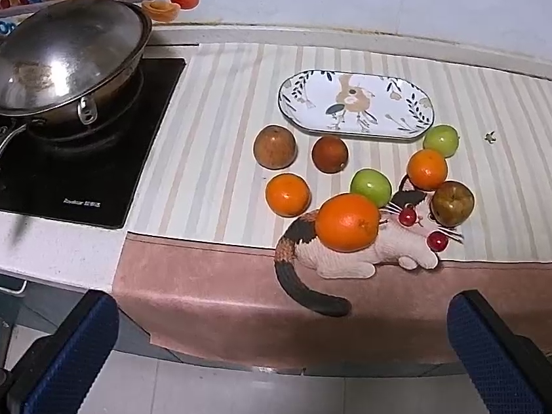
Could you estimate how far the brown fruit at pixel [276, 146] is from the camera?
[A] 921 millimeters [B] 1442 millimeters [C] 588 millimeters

[C] 588 millimeters

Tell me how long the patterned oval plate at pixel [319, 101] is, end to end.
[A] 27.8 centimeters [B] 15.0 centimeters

[A] 27.8 centimeters

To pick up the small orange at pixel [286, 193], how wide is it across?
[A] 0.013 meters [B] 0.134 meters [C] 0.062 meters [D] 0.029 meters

[C] 0.062 meters

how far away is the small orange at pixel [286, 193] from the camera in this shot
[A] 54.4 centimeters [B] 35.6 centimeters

[A] 54.4 centimeters

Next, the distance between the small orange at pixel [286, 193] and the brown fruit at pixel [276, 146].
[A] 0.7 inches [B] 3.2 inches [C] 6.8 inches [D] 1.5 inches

[B] 3.2 inches

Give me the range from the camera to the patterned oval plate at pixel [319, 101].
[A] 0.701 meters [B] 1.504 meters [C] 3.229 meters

[A] 0.701 meters

